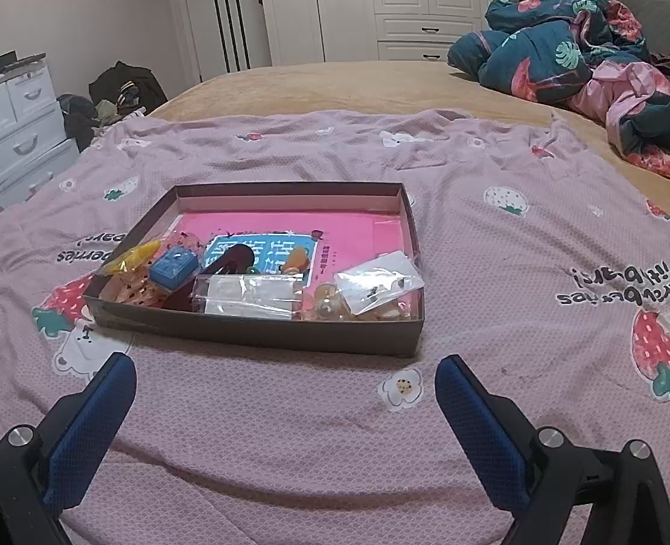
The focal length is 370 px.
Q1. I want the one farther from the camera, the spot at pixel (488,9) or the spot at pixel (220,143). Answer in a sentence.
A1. The spot at pixel (488,9) is deeper.

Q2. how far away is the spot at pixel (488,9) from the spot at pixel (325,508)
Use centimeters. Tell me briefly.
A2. Around 162.1 cm.

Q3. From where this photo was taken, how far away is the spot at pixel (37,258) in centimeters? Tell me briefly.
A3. Approximately 39.5 cm.

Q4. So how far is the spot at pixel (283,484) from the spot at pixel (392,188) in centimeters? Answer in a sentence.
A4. My estimate is 34.9 cm.

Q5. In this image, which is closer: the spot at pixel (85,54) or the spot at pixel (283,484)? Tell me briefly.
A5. Closer: the spot at pixel (283,484)

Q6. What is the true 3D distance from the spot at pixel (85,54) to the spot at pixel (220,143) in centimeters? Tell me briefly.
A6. ~203.9 cm

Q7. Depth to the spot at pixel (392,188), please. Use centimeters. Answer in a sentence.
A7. I'd say 44.1 cm.

